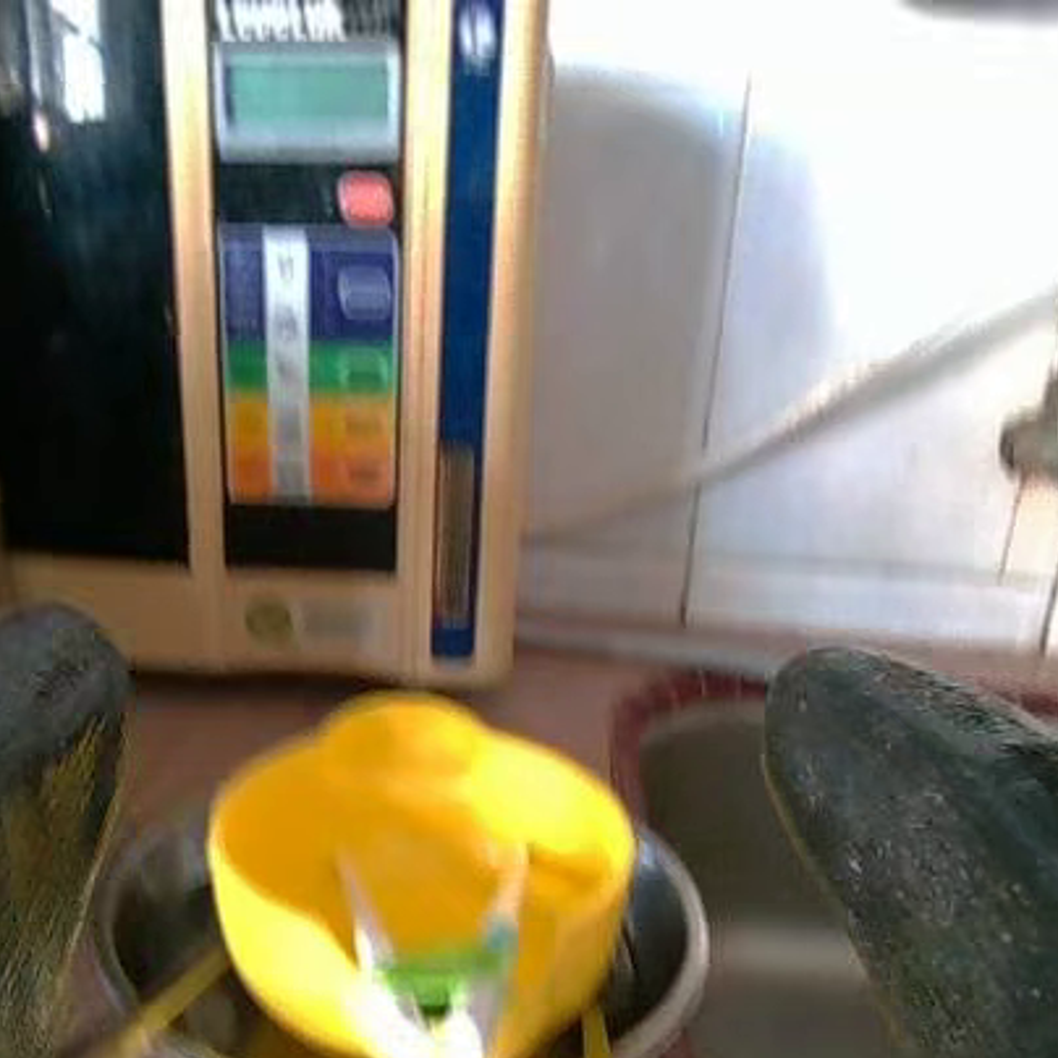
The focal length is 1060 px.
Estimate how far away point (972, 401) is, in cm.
53.9
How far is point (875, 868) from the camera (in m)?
0.084
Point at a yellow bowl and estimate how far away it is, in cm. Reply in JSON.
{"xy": [443, 810], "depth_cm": 32.5}
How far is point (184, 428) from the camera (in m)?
0.421
